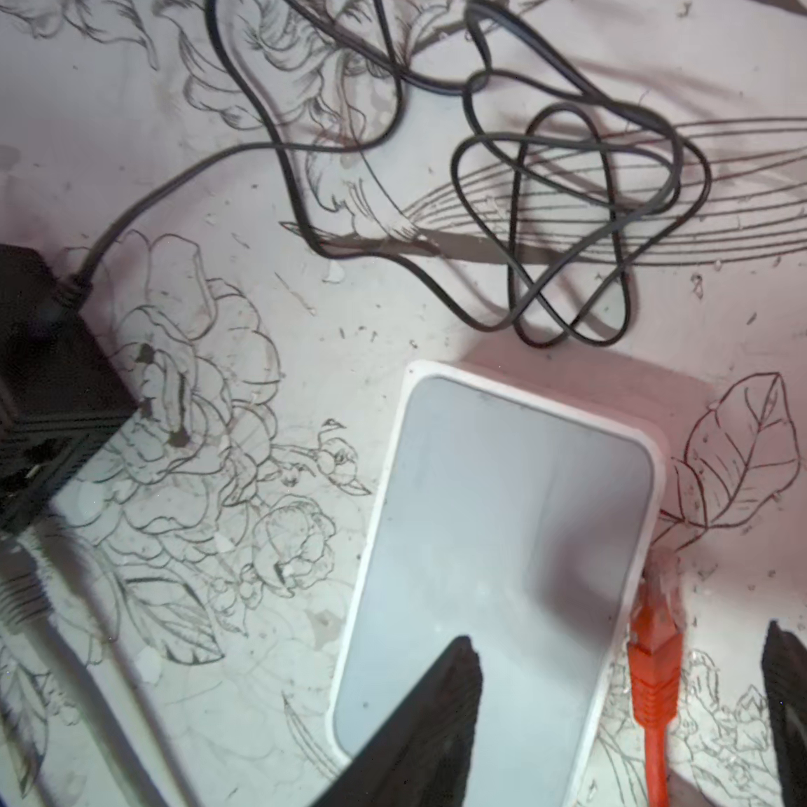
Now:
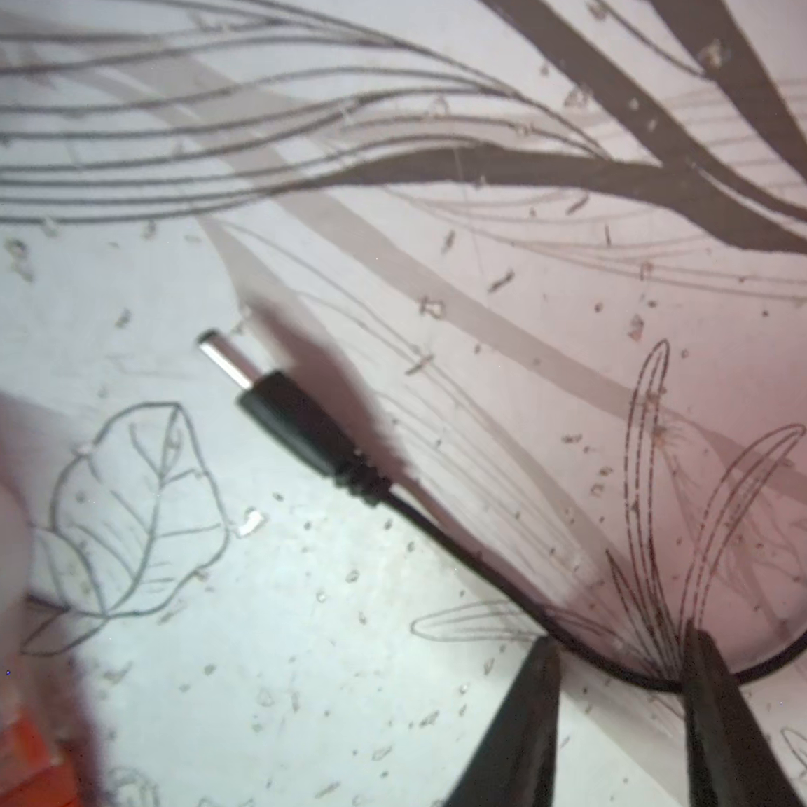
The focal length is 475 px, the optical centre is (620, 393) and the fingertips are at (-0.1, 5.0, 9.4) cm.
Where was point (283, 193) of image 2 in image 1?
out of view
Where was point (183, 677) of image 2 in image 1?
[752, 578]
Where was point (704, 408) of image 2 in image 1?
out of view
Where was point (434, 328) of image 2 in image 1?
out of view
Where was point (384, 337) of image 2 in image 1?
out of view
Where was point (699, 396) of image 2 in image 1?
out of view
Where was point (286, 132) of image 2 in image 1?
out of view
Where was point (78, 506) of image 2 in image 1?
[703, 444]
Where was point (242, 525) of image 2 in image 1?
out of view
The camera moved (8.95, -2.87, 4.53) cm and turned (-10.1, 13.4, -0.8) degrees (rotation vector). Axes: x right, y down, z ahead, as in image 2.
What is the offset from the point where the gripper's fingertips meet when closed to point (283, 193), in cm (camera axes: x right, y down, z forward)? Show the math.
Match in image 1: out of view, so can't triangulate
Depth by eye: about 7.8 cm
Right of the camera: about -5.5 cm
Down from the camera: about -3.1 cm
From the fingertips = (right, down, depth) - fingertips = (-5.5, -3.1, 7.8) - (-0.1, 5.0, 9.4) = (-5.4, -8.1, -1.6) cm
If I closed now, would that point be between the fingertips? no
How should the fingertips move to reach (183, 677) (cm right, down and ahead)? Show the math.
Match in image 1: (752, 578)
Lens distortion: small
With the camera's turn undone = (752, 578) rotated by (10.1, -13.4, 0.8) degrees = (632, 483)
Shift in x = 632 - 183 = 449 px
Pixels from centre = 632 - 620 = 12 px
Depth = (focal length * move right - pixels from centre * move ahead) / shift = (475 * 8.95 - 12 * 4.53) / 449 = (4251.25 - 54.36) / 449 = 4196.89 / 449 = 9.3 cm
Right of the camera: about -8.6 cm
Down from the camera: about 5.3 cm
From the fingertips = (right, down, depth) - fingertips = (-8.6, 5.3, 9.3) - (-0.1, 5.0, 9.4) = (-8.5, 0.3, -0.1) cm
If I closed now, would that point be between the fingertips? no
